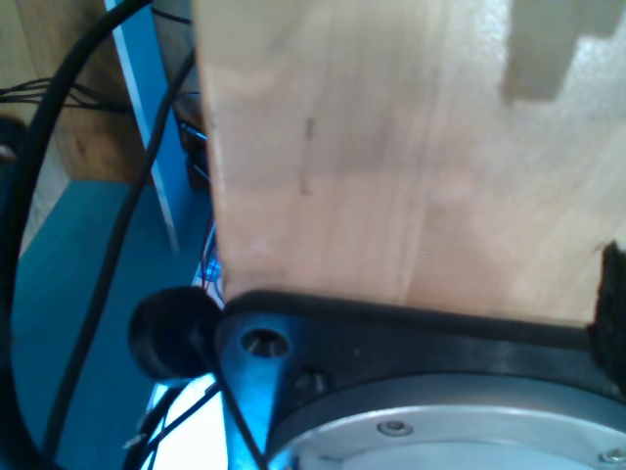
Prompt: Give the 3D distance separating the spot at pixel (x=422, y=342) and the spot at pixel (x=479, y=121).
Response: 5.9 cm

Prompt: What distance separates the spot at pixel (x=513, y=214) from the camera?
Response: 12.0 cm

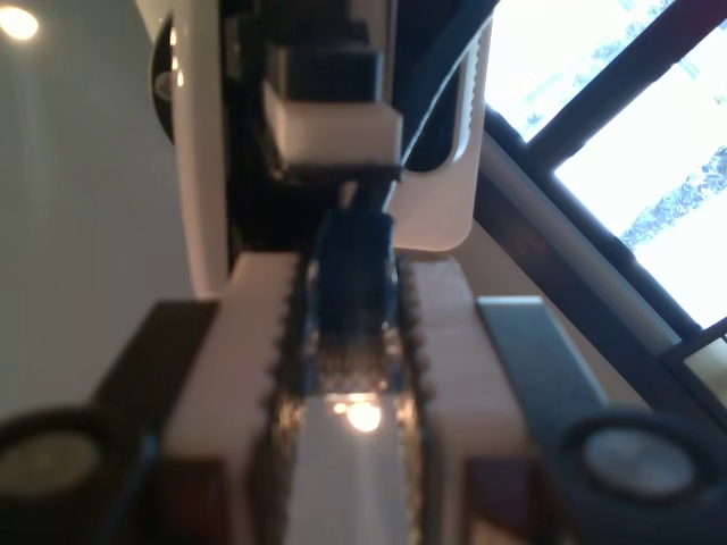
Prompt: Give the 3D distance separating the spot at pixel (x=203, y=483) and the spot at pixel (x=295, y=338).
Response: 3.2 cm

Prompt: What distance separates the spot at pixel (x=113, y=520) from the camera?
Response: 6.8 cm

